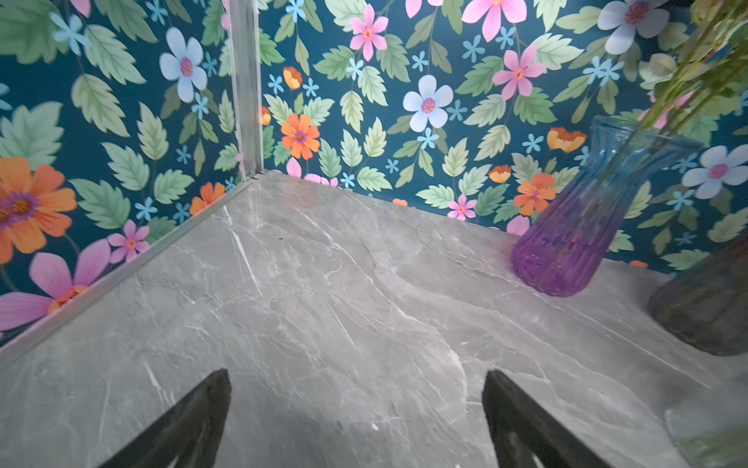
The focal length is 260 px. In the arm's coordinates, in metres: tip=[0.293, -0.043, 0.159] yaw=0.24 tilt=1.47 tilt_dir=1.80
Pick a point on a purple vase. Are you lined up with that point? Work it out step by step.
Purple vase: pixel (559, 250)
Where the gripper would land, going straight down: below the image
Offset right in the image ≈ 0.302 m
Offset up in the image ≈ 0.244 m
Image right, in the arm's axes = (cos(yaw), sin(yaw)) = (cos(0.24), sin(0.24)) = (0.971, 0.238)
Image up, in the arm's axes = (-sin(yaw), cos(yaw)) = (-0.238, 0.971)
Move = offset right * image right + offset up * image up = 0.302 * (0.971, 0.238) + 0.244 * (-0.238, 0.971) = (0.235, 0.309) m
Target = tip + move = (0.293, -0.043) + (0.235, 0.309) = (0.528, 0.266) m
Distance to move = sqrt(0.235^2 + 0.309^2) = 0.388 m
Lined up (within 0.02 m)? 0.388 >= 0.02, so no
